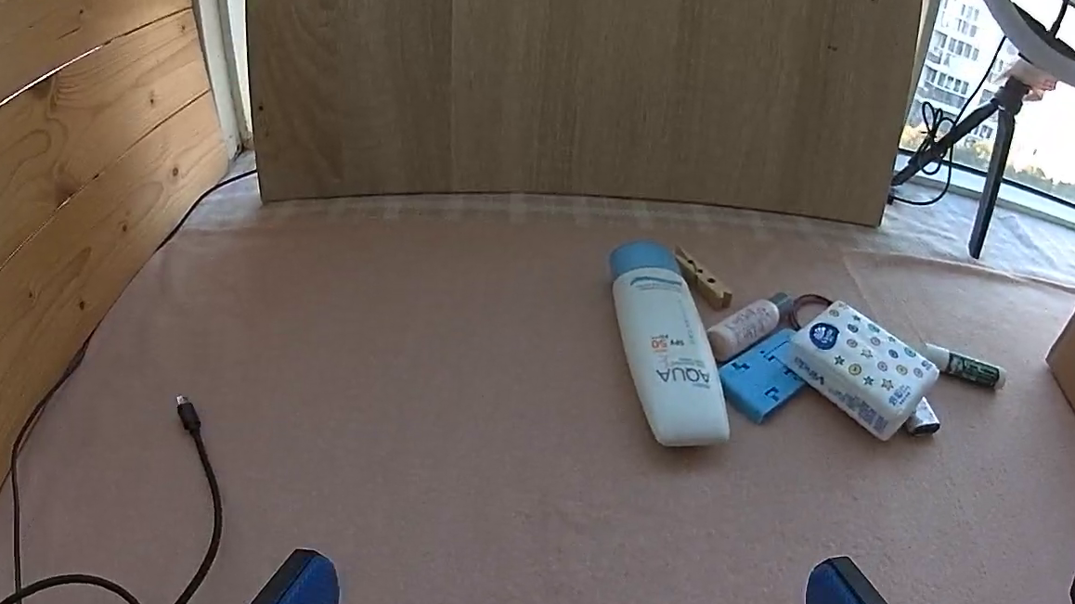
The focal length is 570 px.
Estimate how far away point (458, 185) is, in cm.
43.2
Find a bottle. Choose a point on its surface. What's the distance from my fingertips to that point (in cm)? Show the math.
Where the fingertips would meet: pixel (571, 535), depth ≈ 13.1 cm
Bottle: pixel (668, 359), depth ≈ 27.6 cm
Forward = object depth - fingertip depth = 27.6 - 13.1 = 14.5 cm
Right of the fingertips ≈ 4.7 cm
Down from the fingertips ≈ -4.8 cm
Distance = √(forward² + right² + down²) = √(14.5² + 4.7² + (-4.8)²) = 16.0 cm
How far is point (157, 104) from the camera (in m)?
0.342
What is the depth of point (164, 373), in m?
0.281
